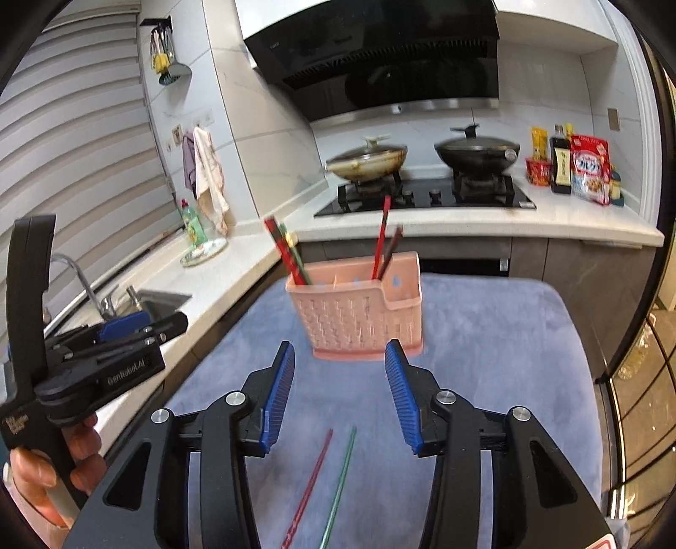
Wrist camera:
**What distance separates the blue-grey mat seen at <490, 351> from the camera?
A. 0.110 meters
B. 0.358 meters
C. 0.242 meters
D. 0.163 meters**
B

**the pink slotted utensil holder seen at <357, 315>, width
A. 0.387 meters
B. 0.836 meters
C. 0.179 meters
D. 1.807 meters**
C

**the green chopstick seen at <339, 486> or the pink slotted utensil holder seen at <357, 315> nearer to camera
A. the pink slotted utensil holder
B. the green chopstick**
B

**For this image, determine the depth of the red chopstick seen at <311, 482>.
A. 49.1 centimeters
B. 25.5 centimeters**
B

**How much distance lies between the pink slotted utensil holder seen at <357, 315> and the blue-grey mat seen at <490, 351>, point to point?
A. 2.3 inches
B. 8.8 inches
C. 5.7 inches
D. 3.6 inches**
B

